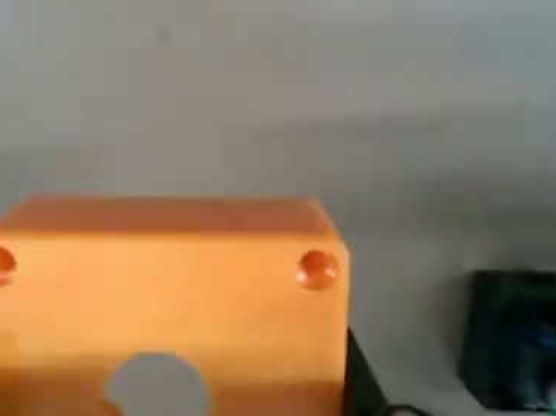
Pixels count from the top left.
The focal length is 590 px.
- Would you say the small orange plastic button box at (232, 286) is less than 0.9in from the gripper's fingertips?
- Nope
